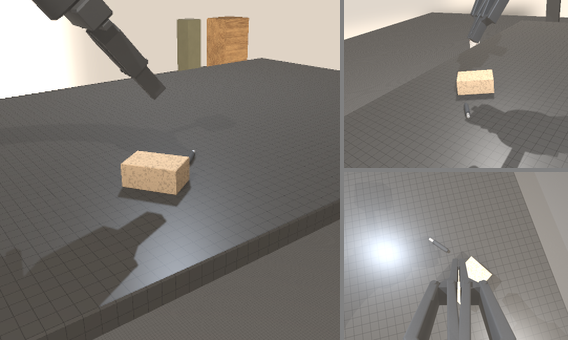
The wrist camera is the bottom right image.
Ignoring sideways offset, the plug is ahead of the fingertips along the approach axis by 4.7 inches.
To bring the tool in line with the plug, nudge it left.
